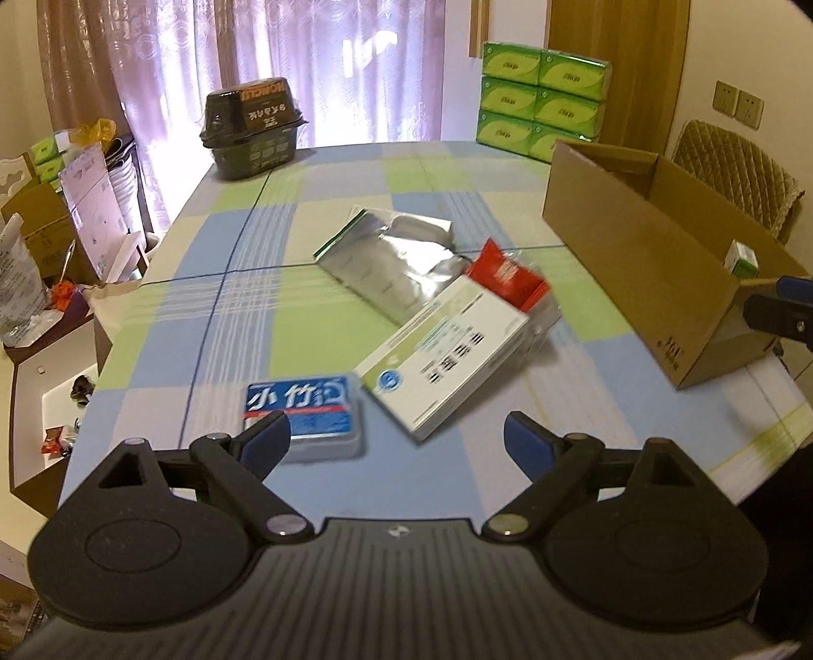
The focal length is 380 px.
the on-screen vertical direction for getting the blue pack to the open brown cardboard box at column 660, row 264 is up
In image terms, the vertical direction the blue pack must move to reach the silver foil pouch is up.
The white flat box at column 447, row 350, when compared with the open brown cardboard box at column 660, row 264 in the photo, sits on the left.
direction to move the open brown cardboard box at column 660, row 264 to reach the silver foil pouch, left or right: left
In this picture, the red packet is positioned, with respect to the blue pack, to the right.
